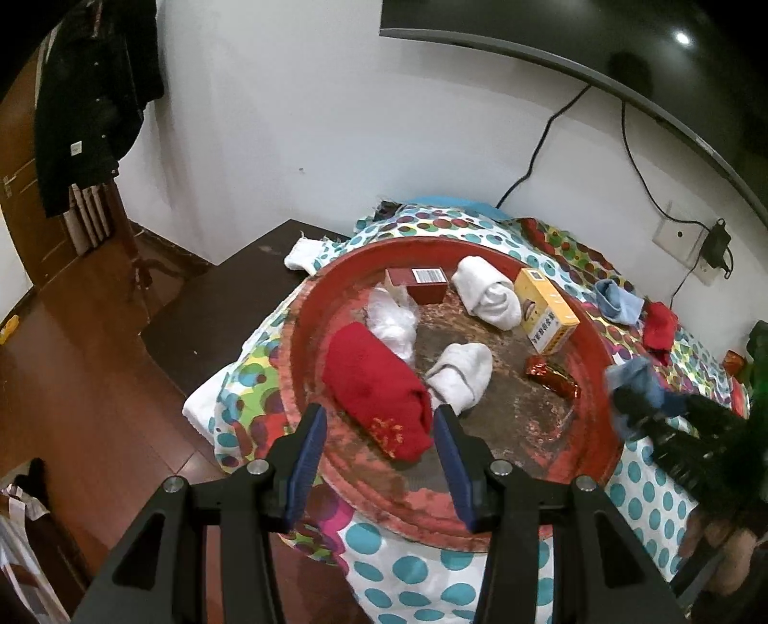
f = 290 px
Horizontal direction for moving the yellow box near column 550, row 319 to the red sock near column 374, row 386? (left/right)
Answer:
Left.
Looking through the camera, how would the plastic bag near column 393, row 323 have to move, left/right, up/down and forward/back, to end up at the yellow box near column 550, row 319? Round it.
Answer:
16 centimetres right; 1 centimetre up; 1 centimetre forward.
